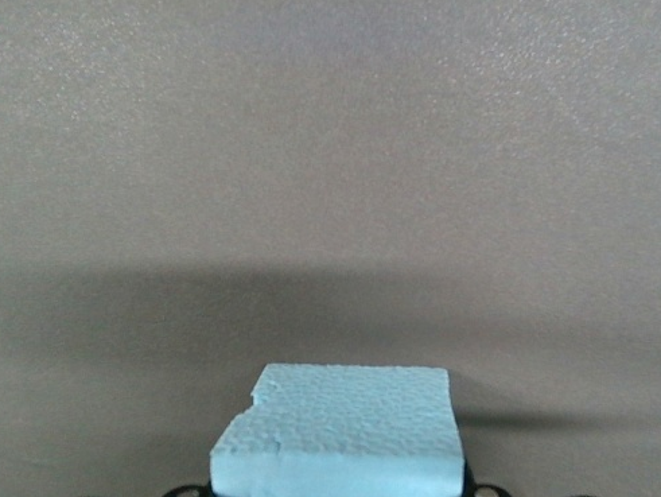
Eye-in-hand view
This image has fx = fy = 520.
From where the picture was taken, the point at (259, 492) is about 11.1 cm away.
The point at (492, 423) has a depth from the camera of 16.2 cm.
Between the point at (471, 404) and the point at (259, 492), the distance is 8.0 cm.
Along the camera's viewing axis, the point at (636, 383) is 15.4 cm out.
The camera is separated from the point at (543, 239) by 15.3 cm.
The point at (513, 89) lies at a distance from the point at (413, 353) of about 8.5 cm.
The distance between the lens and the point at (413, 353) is 16.3 cm.
